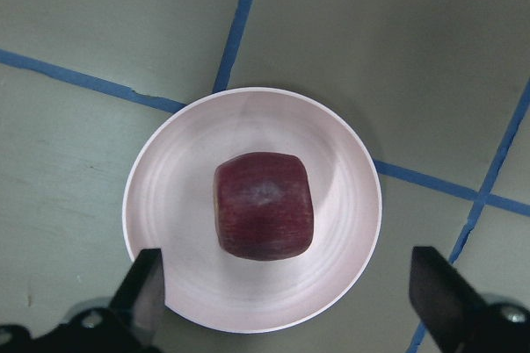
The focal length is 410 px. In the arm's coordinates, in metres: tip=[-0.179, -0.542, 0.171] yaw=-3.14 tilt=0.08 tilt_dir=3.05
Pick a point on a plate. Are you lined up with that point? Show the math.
Plate: at (222, 291)
Where the gripper would land: (264, 187)
Offset right in the image ≈ -0.031 m
Offset up in the image ≈ -0.109 m
Image right, in the arm's axes = (cos(yaw), sin(yaw)) = (cos(-3.14), sin(-3.14)) = (-1.000, -0.002)
Image up, in the arm's axes = (-sin(yaw), cos(yaw)) = (0.002, -1.000)
Move = offset right × image right + offset up × image up = -0.031 × (-1.000, -0.002) + (-0.109) × (0.002, -1.000) = (0.031, 0.109) m
Goal = tip + move = (-0.179, -0.542) + (0.031, 0.109) = (-0.148, -0.433) m
Distance to move = √(0.031² + 0.109²) = 0.113 m
Lined up (within 0.02 m)? 0.113 ≥ 0.02, so no
